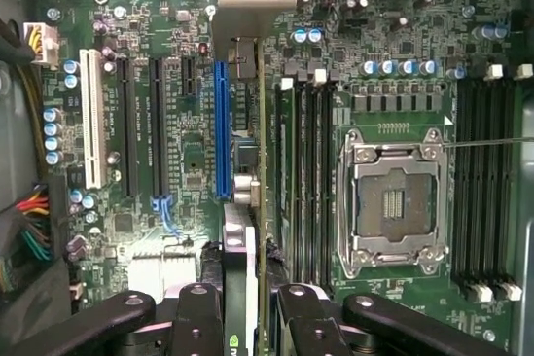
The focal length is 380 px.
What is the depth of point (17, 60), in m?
0.193
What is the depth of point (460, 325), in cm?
27.2
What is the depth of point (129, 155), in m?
0.250
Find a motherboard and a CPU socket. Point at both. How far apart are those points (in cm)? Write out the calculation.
Motherboard: pixel (385, 75), depth: about 25.3 cm
CPU socket: pixel (392, 184), depth: about 25.8 cm
Difference in the image plane: about 7.3 cm
Depth difference = 25.8 - 25.3 = 0.5 cm
Straight-line distance = sqrt(difference in the image plane^2 + depth difference^2) = sqrt(7.3^2 + 0.5^2) = 7.3 cm
